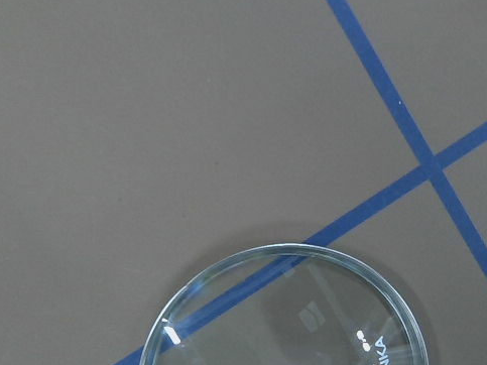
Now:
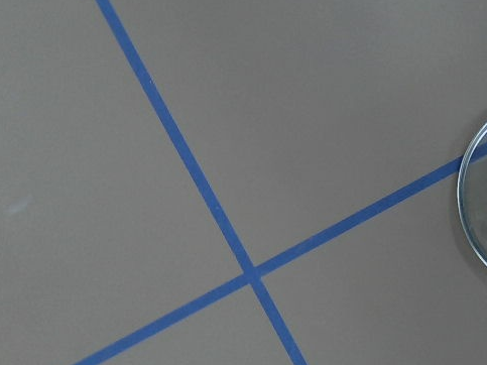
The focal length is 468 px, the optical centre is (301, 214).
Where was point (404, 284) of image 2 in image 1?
out of view
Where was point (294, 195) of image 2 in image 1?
out of view
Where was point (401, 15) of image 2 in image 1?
[35, 136]
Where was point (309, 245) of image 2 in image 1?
out of view
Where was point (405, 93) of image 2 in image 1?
[55, 255]
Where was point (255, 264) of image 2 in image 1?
out of view
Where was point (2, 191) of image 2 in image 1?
out of view
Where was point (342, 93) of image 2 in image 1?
out of view
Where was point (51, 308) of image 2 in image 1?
out of view
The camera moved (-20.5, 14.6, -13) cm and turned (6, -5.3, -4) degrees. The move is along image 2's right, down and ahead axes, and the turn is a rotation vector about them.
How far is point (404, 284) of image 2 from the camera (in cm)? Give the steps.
Same point in image 1: out of view, so can't triangulate
Depth ≈ 40.0 cm
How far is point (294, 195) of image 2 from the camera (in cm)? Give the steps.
Same point in image 1: out of view, so can't triangulate
Depth ≈ 39.8 cm
